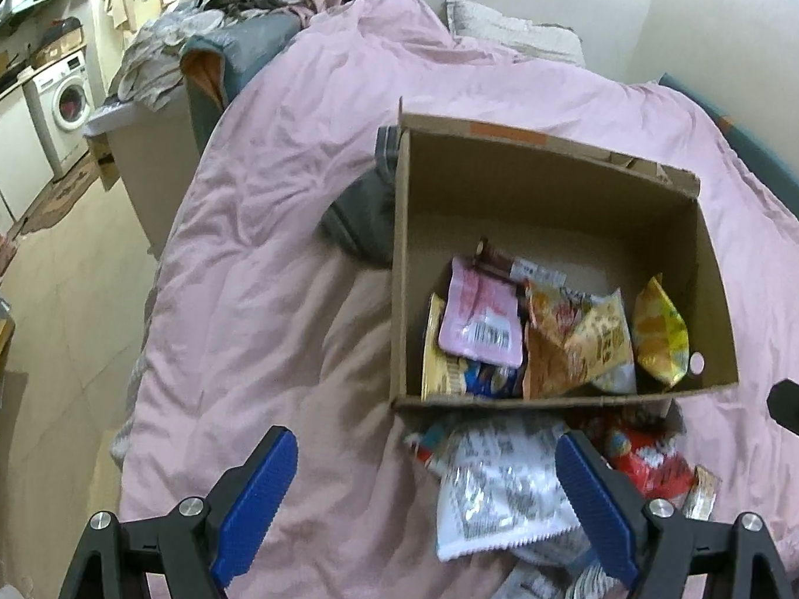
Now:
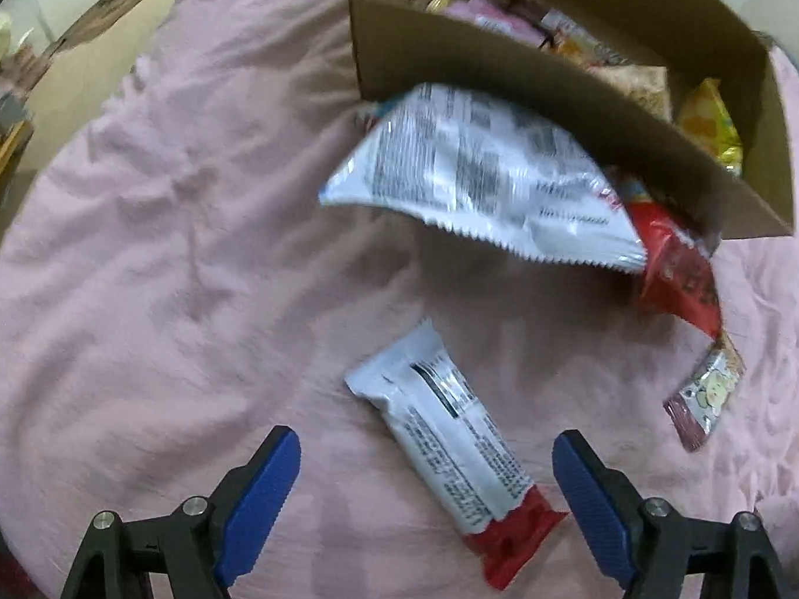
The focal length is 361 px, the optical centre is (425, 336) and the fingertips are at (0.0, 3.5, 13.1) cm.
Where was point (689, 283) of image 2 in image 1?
[665, 477]
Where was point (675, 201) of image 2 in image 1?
[644, 416]
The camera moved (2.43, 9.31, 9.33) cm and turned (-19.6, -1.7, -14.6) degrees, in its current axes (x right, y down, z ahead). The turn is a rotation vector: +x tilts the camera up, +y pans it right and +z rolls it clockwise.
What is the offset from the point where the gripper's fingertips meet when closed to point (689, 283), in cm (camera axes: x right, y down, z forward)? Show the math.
Same point in image 1: (665, 477)
Lens distortion: too large to triangulate
Estimated depth: about 14.3 cm
Right of the camera: about 13.1 cm
Down from the camera: about -2.6 cm
From the fingertips = (right, down, depth) - fingertips = (13.1, -2.6, 14.3) - (0.0, 3.5, 13.1) = (13.1, -6.1, 1.2) cm
Would the fingertips close on that exact spot? no
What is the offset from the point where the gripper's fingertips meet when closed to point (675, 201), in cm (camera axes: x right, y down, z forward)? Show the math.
Same point in image 1: (644, 416)
Lens distortion: too large to triangulate
Estimated depth: about 16.4 cm
Right of the camera: about 14.8 cm
Down from the camera: about -7.9 cm
From the fingertips = (right, down, depth) - fingertips = (14.8, -7.9, 16.4) - (0.0, 3.5, 13.1) = (14.8, -11.4, 3.3) cm
Would the fingertips close on that exact spot? no
